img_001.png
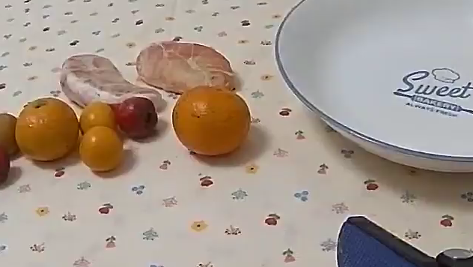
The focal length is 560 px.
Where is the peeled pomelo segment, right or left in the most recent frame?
left
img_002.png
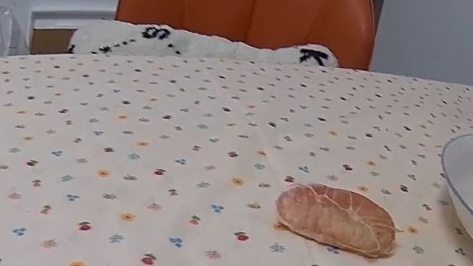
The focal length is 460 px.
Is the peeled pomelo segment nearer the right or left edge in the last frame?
right
